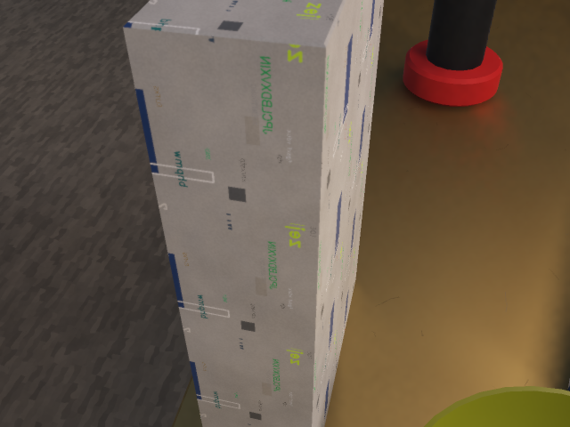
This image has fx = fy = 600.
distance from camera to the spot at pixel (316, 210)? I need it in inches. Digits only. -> 8.0
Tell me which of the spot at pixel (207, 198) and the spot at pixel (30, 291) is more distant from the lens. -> spot at pixel (30, 291)
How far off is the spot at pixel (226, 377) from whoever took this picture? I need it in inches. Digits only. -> 11.4
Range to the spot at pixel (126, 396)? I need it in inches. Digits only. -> 57.4
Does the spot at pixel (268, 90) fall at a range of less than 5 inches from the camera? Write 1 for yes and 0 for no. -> 0
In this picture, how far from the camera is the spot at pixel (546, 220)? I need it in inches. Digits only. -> 21.2
